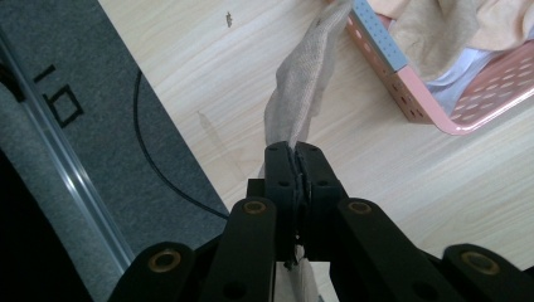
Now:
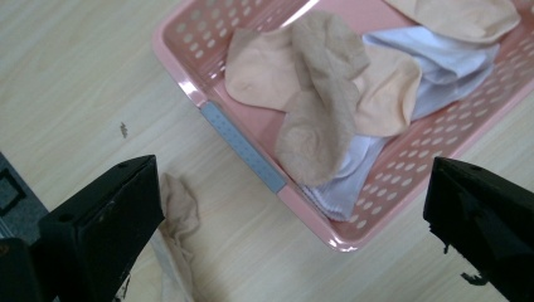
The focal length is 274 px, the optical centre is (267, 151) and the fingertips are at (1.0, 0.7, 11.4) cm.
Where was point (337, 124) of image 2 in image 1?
[459, 21]
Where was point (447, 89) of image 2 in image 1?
out of view
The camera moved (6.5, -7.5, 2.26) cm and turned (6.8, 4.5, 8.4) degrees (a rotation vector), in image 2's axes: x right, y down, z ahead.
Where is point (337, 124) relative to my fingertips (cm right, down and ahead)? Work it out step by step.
Same point in image 1: (459, 21)
Lens distortion: small
Corrected for the turn = (459, 21) rotated by (-6.8, -4.5, -8.4) degrees = (404, 41)
Disparity in y = 41 − 124 = -83 px
Pixels from centre = 41 − 151 = -110 px
Depth = (focal length × move down − pixels from centre × move ahead) ÷ disparity = (274 × (-7.5) − (-110) × 2.26) ÷ (-83) = (-2055 − (-248.6)) ÷ (-83) = -1806.4 ÷ (-83) = 21.8 cm
Right of the camera = (x − centre x) × depth ÷ focal length = (337 − 267) × 21.8 ÷ 274 = 5.6 cm
Down from the camera = (y − centre y) × depth ÷ focal length = (124 − 151) × 21.8 ÷ 274 = -2.1 cm
From the fingertips = (right, down, depth) − fingertips = (5.6, -2.1, 21.8) − (1.0, 0.7, 11.4) = (4.6, -2.8, 10.4) cm
Between the fingers? no
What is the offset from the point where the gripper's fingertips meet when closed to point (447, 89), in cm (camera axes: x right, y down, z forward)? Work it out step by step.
Same point in image 1: out of view, so can't triangulate
Depth by eye ≈ 24.8 cm
Right of the camera ≈ 16.5 cm
Down from the camera ≈ -5.6 cm
From the fingertips = (right, down, depth) − fingertips = (16.5, -5.6, 24.8) − (1.0, 0.7, 11.4) = (15.5, -6.3, 13.4) cm
Between the fingers? no
